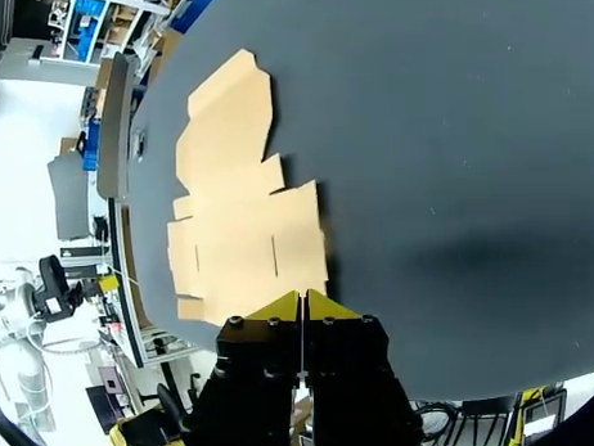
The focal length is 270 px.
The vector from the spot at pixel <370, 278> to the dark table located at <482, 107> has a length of 16.8 cm.
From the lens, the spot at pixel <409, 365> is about 20.2 cm away.
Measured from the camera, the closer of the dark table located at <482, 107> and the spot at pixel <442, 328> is the dark table located at <482, 107>.
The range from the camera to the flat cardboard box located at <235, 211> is 35.2 cm.
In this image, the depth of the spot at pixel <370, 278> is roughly 22.7 cm.
